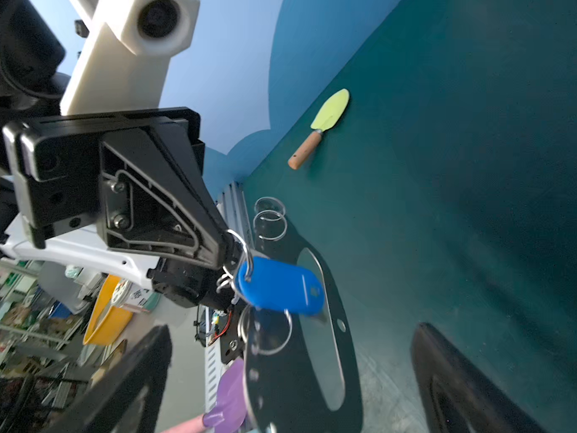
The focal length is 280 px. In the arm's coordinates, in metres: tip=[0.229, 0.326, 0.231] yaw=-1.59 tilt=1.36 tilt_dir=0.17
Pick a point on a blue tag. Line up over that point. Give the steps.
Blue tag: pixel (282, 287)
Spot straight below the gripper: (486, 423)
Offset right in the picture ≈ -0.008 m
Offset up in the picture ≈ 0.022 m
Picture right, in the arm's axes = (cos(yaw), sin(yaw)) = (cos(-1.59), sin(-1.59)) = (-0.019, -1.000)
Picture up, in the arm's axes = (-sin(yaw), cos(yaw)) = (1.000, -0.019)
Move = offset right × picture right + offset up × picture up = -0.008 × (-0.019, -1.000) + 0.022 × (1.000, -0.019) = (0.022, 0.008) m
New position = tip + move = (0.229, 0.326) + (0.022, 0.008) = (0.251, 0.334) m
Distance to move = √(0.022² + 0.008²) = 0.023 m
Lined up to begin with (within 0.02 m)? 0.023 ≥ 0.02, so no
